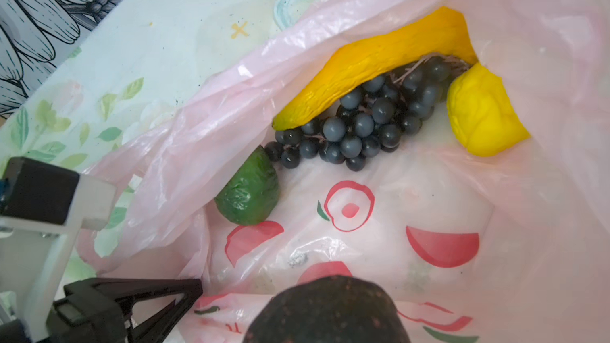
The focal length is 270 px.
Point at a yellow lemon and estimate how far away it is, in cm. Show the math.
Location: (489, 130)
Edges: (461, 75), (500, 151)
Apparent span = √((500 - 461)² + (151 - 75)²) = 85 px
Actual span ≈ 6.2 cm
Distance = focal length × actual span / apparent span = 270 × 6.2 / 85 = 19.7 cm
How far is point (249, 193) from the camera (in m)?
0.219
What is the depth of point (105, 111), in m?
0.305
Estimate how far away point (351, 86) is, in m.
0.199
